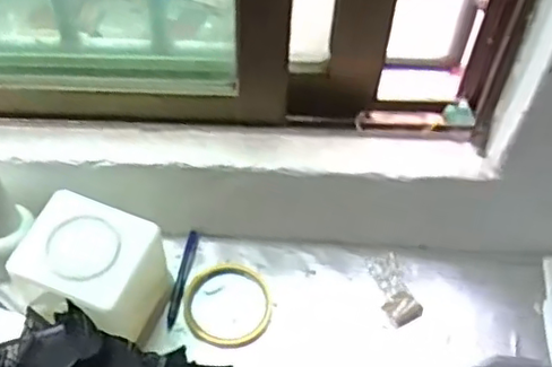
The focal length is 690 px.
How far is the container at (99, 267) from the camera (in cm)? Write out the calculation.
Opposite edges: (20, 241), (168, 298)
True size across the view: about 15.4 cm
Size in the image = sqrt((168 - 20)^2 + (298 - 241)^2) = 159 px
Distance = focal length * true size / size in the image = 690 * 15.4 / 159 = 66.8 cm
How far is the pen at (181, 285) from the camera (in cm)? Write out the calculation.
Opposite edges: (195, 230), (168, 330)
True size across the view: about 10.8 cm
Size in the image = sqrt((195 - 168)^2 + (330 - 230)^2) = 104 px
Distance = focal length * true size / size in the image = 690 * 10.8 / 104 = 71.7 cm
